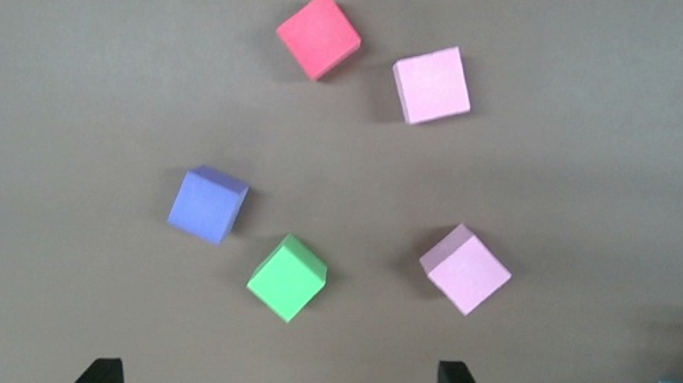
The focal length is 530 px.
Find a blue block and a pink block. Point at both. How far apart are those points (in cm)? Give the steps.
Blue block: pixel (209, 198), depth: about 55.4 cm
Pink block: pixel (319, 35), depth: about 52.2 cm
Difference in the image plane: about 19.7 cm
Depth difference = 55.4 - 52.2 = 3.2 cm
Straight-line distance = sqrt(difference in the image plane^2 + depth difference^2) = sqrt(19.7^2 + 3.2^2) = 20.0 cm
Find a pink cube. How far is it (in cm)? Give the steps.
Position in the image: (461, 267)
Edges: (439, 243), (489, 296)
Apparent span = sqrt((489 - 439)^2 + (296 - 243)^2) = 73 px
Physical span: about 7.5 cm
Distance from the camera = focal length * physical span / apparent span = 530 * 7.5 / 73 = 54.5 cm
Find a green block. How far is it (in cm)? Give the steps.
Position in the image: (289, 277)
Edges: (267, 258), (311, 298)
Apparent span = sqrt((311 - 267)^2 + (298 - 258)^2) = 59 px
Physical span: about 6.2 cm
Distance from the camera = focal length * physical span / apparent span = 530 * 6.2 / 59 = 55.7 cm
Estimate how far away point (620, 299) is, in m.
0.605
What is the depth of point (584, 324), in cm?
61.3
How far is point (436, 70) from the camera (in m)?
0.519
